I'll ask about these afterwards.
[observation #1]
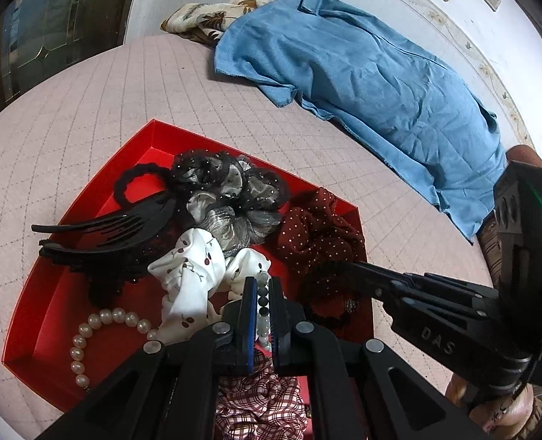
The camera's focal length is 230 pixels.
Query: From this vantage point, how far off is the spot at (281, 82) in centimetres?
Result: 43.5 centimeters
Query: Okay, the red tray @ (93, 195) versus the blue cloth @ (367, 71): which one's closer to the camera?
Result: The red tray
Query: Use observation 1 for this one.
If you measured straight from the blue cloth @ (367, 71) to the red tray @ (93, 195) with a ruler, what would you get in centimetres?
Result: 57.0 centimeters
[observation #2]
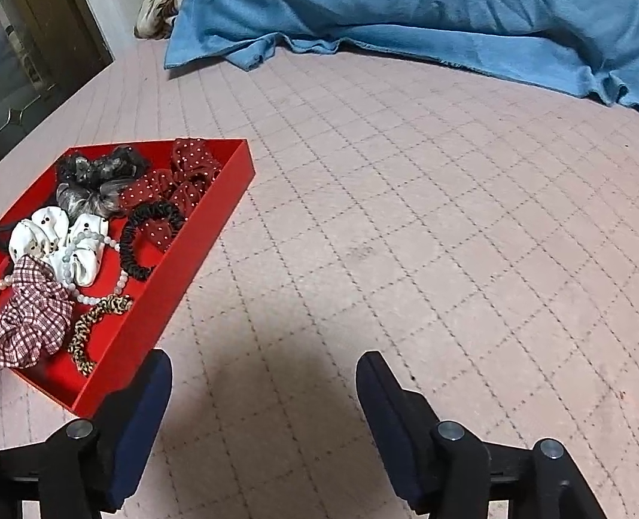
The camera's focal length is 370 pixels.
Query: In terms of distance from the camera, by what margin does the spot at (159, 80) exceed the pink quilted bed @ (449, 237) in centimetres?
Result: 28.1 centimeters
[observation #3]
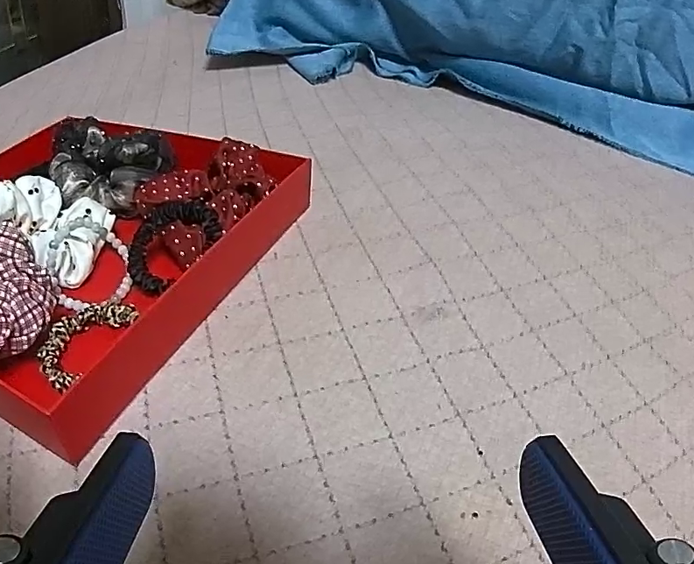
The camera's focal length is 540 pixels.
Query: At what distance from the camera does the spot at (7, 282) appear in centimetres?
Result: 22.0 centimeters
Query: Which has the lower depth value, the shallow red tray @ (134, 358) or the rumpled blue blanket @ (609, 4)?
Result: The shallow red tray
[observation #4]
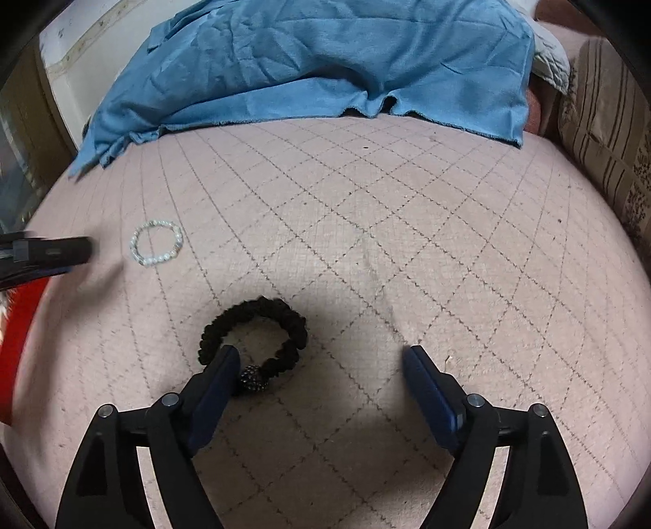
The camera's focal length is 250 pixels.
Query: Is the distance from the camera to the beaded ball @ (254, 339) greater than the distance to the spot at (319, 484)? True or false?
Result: True
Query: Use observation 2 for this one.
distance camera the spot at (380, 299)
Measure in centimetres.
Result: 21.6 centimeters
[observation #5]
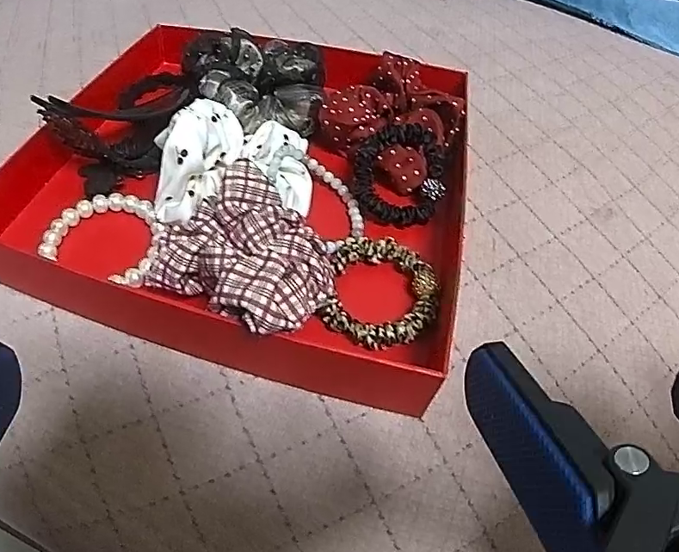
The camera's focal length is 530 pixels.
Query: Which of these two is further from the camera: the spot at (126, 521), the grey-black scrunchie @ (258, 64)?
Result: The grey-black scrunchie @ (258, 64)
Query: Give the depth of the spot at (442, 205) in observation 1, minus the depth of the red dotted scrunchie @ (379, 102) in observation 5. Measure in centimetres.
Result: 19.0 centimeters
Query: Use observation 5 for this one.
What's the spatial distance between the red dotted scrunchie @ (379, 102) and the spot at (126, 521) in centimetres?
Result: 27.3 centimeters
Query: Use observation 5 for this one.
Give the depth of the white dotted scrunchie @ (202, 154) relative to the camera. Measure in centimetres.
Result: 24.4 centimeters
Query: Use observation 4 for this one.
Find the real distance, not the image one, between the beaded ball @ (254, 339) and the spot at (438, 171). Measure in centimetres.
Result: 20.9 centimeters
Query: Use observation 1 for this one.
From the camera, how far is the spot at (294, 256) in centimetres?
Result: 17.7 centimeters
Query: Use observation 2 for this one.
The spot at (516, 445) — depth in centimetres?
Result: 14.8 centimeters
